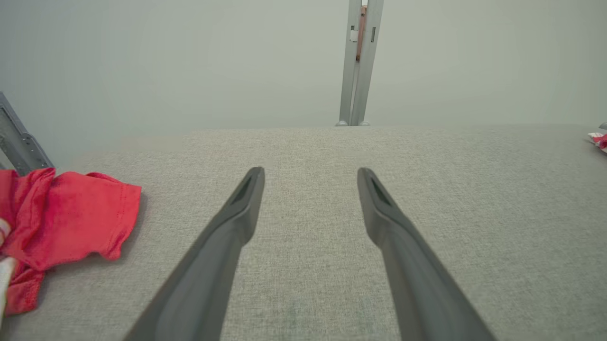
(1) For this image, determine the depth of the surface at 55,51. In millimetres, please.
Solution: approx. 562 mm
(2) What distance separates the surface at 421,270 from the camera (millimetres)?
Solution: approx. 61 mm
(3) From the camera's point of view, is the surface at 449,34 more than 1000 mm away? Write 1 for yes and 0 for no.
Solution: 0
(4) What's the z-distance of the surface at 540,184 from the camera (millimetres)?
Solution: approx. 264 mm
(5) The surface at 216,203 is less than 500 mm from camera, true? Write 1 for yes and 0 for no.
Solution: 1
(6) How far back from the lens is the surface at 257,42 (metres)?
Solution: approx. 0.58 m
